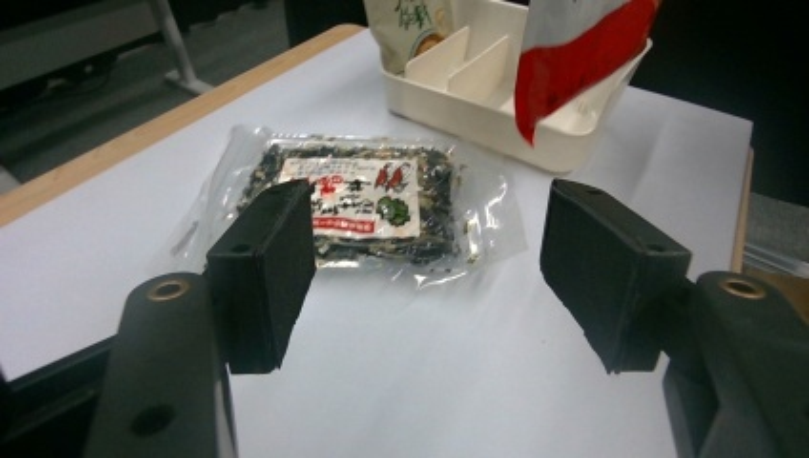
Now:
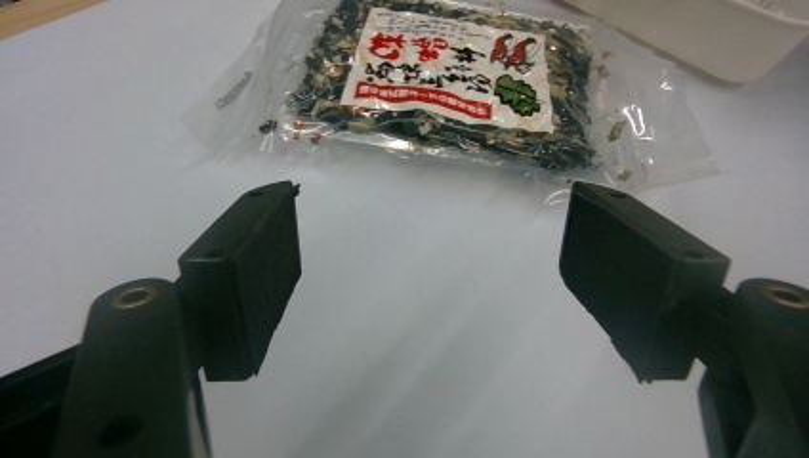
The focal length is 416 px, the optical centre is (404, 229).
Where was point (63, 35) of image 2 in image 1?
[52, 214]
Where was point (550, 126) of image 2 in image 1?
[418, 231]
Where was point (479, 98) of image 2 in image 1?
[365, 217]
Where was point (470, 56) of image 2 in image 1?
[359, 185]
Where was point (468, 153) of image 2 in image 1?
[356, 262]
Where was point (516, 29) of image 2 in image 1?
[395, 158]
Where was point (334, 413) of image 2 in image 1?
out of view
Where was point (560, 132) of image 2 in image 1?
[425, 234]
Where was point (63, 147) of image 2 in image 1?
[55, 303]
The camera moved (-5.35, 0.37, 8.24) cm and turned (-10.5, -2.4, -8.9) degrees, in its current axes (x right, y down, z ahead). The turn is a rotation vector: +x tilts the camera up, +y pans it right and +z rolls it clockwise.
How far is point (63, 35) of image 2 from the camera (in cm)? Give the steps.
Same point in image 1: (52, 214)
Lens distortion: small
Without the rotation = (52, 214) rotated by (10.5, 2.4, 8.9) degrees = (82, 85)
Shift in y = 85 - 35 = 50 px
Pixels from centre = 85 - 229 = -144 px
Depth = (focal length · move down - pixels from centre · move ahead) / shift = (416 · 0.37 - (-144) · 8.24) / 50 = (153.92 - (-1186.56)) / 50 = 1340.48 / 50 = 26.8 cm
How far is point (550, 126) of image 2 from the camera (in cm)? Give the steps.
Same point in image 1: (418, 231)
Lens distortion: small
Without the rotation = (418, 231) rotated by (10.5, 2.4, 8.9) degrees = (441, 158)
Shift in x = 441 - 550 = -109 px
Pixels from centre = 441 - 404 = 37 px
Depth = (focal length · move right - pixels from centre · move ahead) / shift = (416 · (-5.35) - 37 · 8.24) / (-109) = (-2225.6 - 304.88) / (-109) = -2530.48 / (-109) = 23.2 cm
